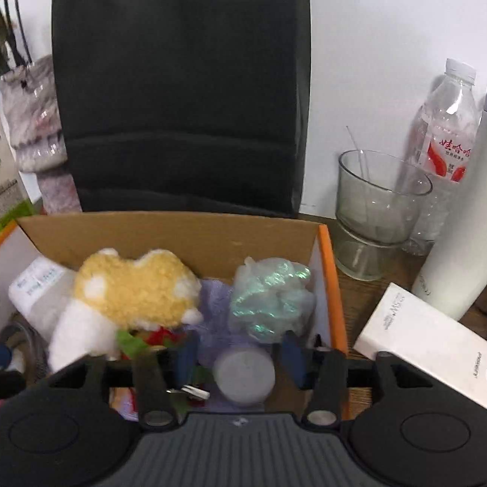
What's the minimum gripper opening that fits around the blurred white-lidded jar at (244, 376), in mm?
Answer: ~42 millimeters
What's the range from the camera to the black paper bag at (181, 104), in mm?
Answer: ~189 millimeters
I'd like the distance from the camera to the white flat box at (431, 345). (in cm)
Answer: ~17.1 centimeters
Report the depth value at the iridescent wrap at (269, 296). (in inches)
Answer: ~6.9 inches
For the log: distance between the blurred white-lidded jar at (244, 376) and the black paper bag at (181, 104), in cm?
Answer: ~21.0 centimeters
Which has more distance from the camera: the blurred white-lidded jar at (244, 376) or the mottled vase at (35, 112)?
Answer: the mottled vase
